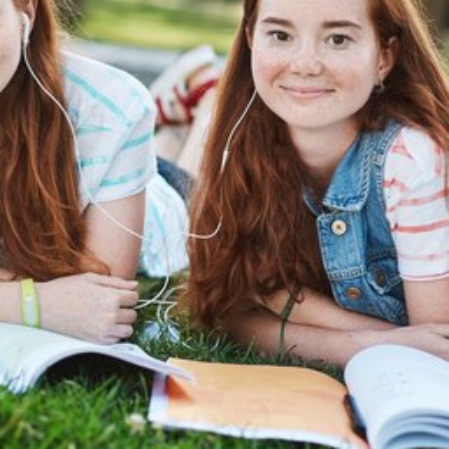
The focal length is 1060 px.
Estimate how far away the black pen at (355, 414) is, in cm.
272.7
